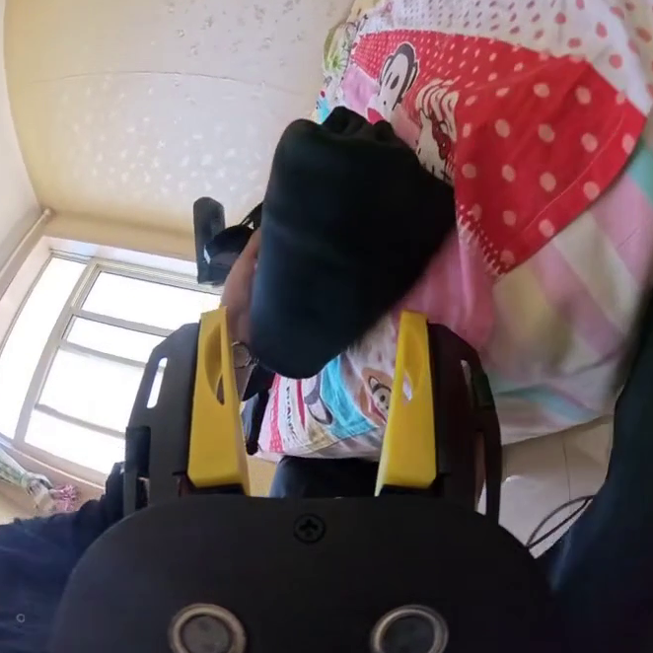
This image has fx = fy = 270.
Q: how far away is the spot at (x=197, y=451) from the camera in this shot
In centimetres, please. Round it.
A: Approximately 6 cm.
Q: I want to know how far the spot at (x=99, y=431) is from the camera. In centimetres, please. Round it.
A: Approximately 142 cm.
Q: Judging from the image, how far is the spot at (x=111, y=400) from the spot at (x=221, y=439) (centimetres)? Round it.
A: Approximately 219 cm.
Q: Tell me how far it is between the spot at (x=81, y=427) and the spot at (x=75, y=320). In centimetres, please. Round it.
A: Approximately 93 cm.
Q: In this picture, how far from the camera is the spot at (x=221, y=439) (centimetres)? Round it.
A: Approximately 7 cm.
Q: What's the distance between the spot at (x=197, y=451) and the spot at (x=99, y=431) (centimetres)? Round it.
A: Approximately 216 cm.
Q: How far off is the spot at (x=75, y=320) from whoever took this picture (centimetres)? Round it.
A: Approximately 172 cm.
